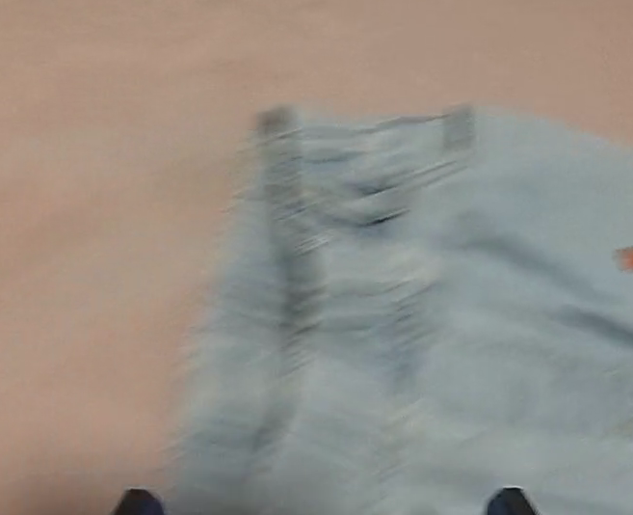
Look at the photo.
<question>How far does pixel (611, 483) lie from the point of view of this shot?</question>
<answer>16.1 centimeters.</answer>
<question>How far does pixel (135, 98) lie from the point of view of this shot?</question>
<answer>24.6 centimeters.</answer>
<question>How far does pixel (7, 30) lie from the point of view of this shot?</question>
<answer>26.7 centimeters.</answer>
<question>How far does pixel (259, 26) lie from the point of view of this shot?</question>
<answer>29.6 centimeters.</answer>
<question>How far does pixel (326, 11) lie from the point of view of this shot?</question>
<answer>31.8 centimeters.</answer>
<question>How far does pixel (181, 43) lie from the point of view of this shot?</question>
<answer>27.6 centimeters.</answer>
